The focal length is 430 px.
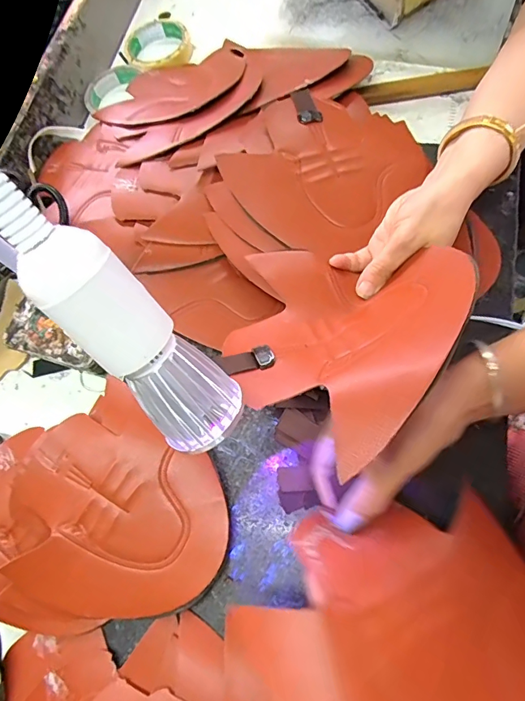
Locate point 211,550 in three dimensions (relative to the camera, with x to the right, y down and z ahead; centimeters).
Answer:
(-4.0, 15.8, 34.1)

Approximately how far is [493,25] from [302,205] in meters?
0.350

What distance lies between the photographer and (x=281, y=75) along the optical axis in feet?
1.572

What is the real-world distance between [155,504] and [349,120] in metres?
0.395

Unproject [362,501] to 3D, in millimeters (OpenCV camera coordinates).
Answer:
(64, 96, 275)

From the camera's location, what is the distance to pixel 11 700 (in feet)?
1.080

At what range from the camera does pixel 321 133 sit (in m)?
0.401

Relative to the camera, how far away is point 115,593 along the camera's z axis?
1.110 ft

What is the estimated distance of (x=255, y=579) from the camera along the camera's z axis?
1.115 ft

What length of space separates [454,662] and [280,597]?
133 mm

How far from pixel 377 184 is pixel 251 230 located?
0.398 ft

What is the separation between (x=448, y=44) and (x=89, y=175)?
44.5 cm

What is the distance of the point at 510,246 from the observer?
40.5 cm

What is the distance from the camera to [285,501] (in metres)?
0.353

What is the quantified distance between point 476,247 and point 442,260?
0.408 ft

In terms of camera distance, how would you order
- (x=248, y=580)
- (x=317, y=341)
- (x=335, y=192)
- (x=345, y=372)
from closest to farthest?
(x=345, y=372), (x=317, y=341), (x=248, y=580), (x=335, y=192)

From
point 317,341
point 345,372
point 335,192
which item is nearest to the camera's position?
point 345,372

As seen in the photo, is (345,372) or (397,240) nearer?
(345,372)

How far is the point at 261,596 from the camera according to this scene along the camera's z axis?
0.333m

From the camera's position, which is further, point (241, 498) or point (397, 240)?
point (241, 498)

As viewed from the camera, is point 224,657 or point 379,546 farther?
point 224,657

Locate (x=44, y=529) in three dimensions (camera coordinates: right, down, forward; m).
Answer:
(-0.180, 0.147, 0.355)

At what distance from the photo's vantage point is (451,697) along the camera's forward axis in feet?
0.751
